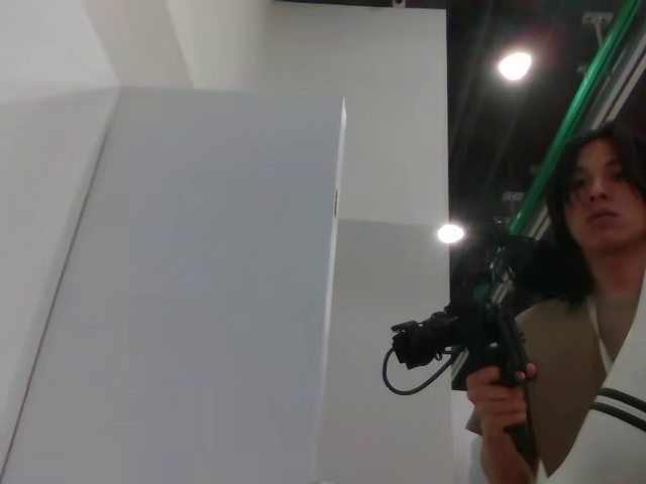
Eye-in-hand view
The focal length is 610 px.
range to the point at (433, 132) = 2.07m.
camera-to-point at (224, 94) distance = 1.00m.
the point at (315, 49)/the point at (65, 412) closer to camera = The point at (65, 412).
camera-nearest of the point at (74, 331) and the point at (422, 78) = The point at (74, 331).
depth of the point at (374, 164) = 2.01m.
distance the point at (65, 412) to the point at (374, 164) = 1.41m.
